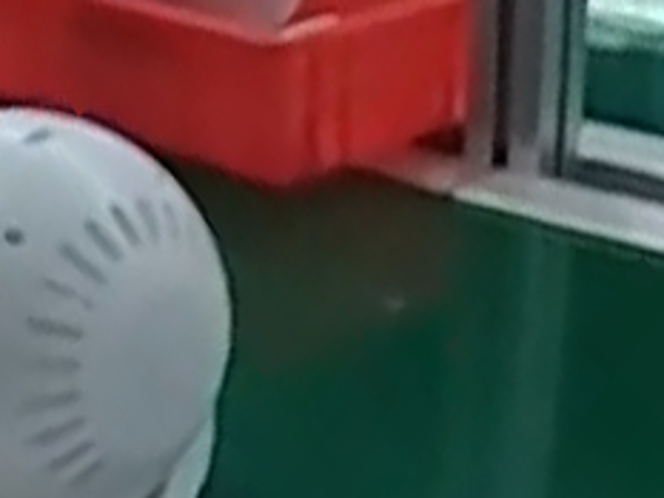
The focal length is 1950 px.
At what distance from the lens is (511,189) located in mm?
868

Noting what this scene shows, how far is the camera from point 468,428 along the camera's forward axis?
92.6cm

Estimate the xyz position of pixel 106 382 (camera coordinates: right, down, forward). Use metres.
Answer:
(-0.057, 0.034, 0.496)

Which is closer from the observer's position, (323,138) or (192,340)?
(192,340)

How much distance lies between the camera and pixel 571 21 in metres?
0.861

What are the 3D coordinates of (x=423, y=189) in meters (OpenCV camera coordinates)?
(0.040, -0.026, 0.847)

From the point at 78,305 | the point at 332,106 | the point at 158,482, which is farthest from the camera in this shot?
the point at 332,106

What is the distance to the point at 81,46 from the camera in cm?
86.7

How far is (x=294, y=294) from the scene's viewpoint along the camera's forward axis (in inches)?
34.14

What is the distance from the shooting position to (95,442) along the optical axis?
50.4cm

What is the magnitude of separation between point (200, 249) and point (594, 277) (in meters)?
0.417

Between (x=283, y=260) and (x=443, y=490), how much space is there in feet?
0.514

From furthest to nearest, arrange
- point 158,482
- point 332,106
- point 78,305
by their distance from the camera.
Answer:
point 332,106 → point 158,482 → point 78,305

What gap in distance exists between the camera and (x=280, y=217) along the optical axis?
844 mm

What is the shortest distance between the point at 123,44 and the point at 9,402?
412 mm

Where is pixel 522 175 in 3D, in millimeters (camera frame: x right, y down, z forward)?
(85, -33, 876)

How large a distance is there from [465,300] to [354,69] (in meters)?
0.123

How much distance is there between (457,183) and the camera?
85.3 cm

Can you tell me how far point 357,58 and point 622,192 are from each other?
14.4 centimetres

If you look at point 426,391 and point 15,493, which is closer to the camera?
point 15,493

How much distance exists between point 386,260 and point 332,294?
1.13 inches

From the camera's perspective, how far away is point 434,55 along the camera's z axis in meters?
0.860

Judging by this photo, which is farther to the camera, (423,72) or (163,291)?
(423,72)
